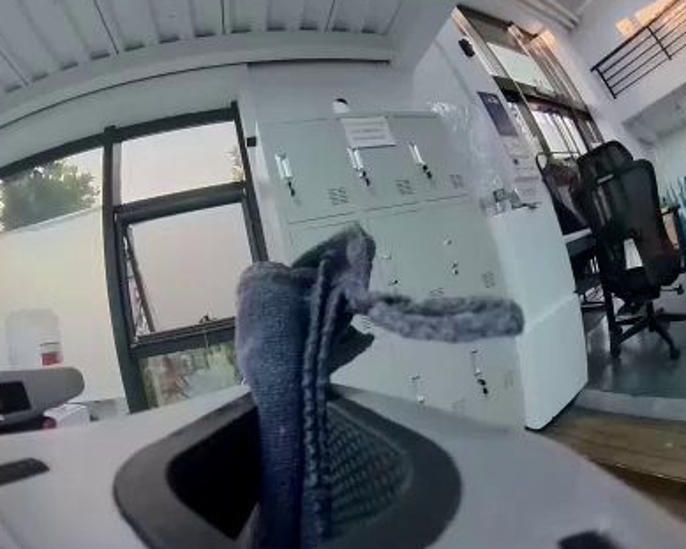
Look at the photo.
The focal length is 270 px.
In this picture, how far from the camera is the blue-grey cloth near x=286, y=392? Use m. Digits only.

0.083

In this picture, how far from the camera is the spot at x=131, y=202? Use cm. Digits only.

126.2

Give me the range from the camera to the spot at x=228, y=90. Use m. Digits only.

1.431

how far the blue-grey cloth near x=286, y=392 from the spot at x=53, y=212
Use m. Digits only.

2.154

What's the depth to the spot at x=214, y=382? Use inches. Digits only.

54.0

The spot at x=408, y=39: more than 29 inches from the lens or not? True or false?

True

